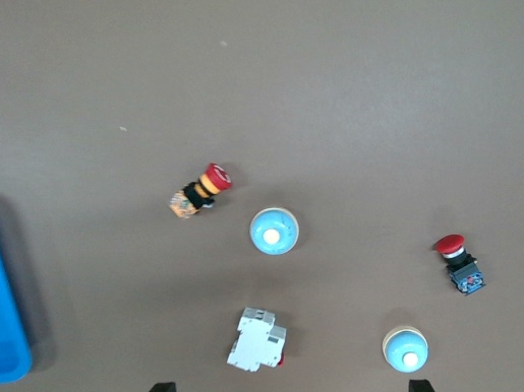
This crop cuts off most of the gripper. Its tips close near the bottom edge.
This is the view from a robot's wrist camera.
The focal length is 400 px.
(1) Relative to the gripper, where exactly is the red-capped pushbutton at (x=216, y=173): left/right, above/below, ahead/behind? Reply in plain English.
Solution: Estimate: 11.3 cm to the left, 11.1 cm up and 33.9 cm forward.
